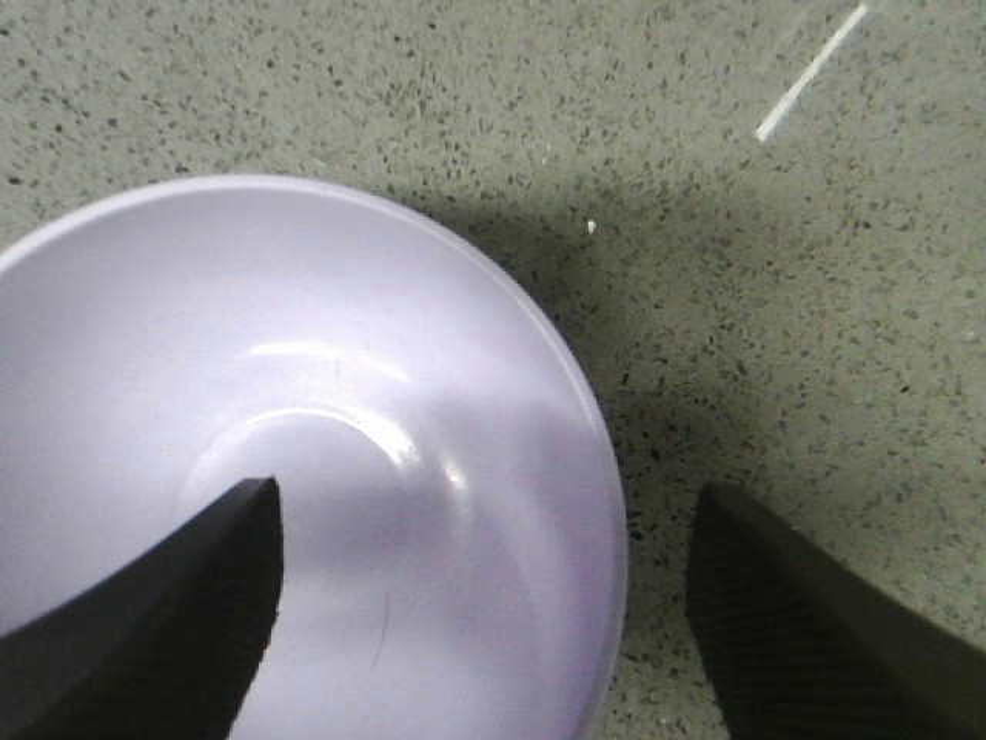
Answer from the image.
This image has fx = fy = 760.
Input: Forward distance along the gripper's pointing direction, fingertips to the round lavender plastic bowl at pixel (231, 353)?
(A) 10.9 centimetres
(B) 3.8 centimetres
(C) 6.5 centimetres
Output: C
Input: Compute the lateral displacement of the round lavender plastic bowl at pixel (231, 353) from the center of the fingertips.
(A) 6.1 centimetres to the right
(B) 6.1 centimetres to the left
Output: B
